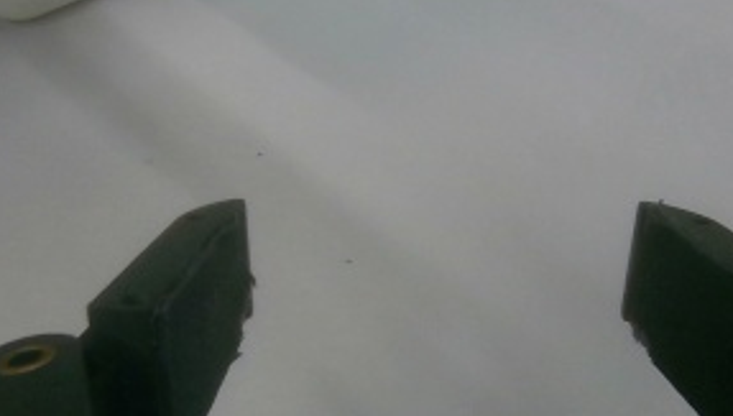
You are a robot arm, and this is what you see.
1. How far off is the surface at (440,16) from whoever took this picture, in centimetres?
30.9 cm
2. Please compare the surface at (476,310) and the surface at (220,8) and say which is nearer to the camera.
The surface at (476,310)
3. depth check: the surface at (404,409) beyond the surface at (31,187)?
No
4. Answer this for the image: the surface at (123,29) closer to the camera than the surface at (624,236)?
No
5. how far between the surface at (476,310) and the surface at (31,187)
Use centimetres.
19.2 cm
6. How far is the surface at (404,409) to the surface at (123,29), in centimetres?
25.0 cm
